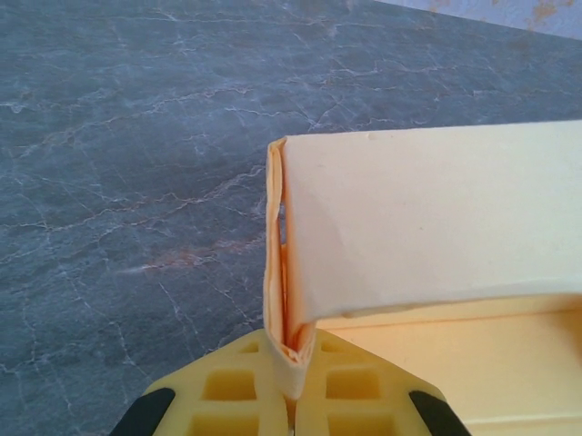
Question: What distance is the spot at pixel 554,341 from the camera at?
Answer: 14.4 cm.

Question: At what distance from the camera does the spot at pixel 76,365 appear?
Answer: 12.5 cm.

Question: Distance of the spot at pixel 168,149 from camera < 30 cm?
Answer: Yes.

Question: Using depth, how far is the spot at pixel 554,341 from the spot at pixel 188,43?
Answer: 27.5 cm.

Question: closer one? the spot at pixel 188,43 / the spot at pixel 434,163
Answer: The spot at pixel 434,163.

